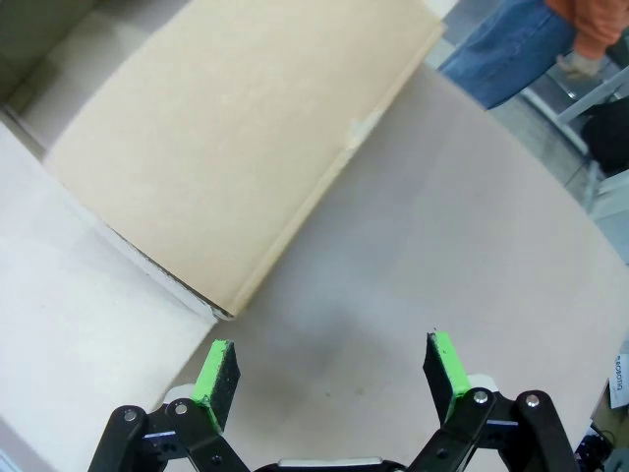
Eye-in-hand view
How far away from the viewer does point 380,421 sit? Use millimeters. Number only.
269

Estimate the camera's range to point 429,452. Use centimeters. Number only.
7.4

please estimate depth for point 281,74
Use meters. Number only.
0.171

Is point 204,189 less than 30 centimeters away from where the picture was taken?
Yes.

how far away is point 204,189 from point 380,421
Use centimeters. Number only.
23.1

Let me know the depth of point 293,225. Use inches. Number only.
6.9

